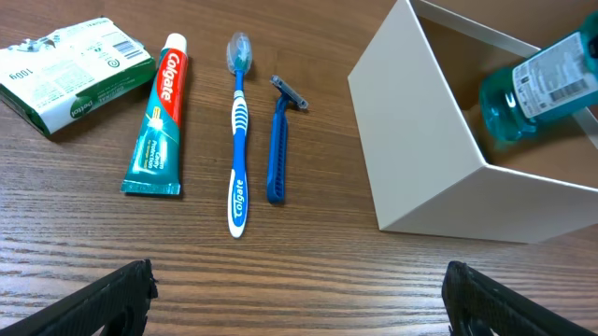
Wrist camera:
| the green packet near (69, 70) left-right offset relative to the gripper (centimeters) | left by 14.5 |
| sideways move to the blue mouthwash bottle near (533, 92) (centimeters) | right by 22.4 |
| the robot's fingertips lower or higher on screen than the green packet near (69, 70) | lower |
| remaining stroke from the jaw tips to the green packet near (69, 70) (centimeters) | 12.6 |
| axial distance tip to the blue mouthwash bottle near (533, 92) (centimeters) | 22.1 |
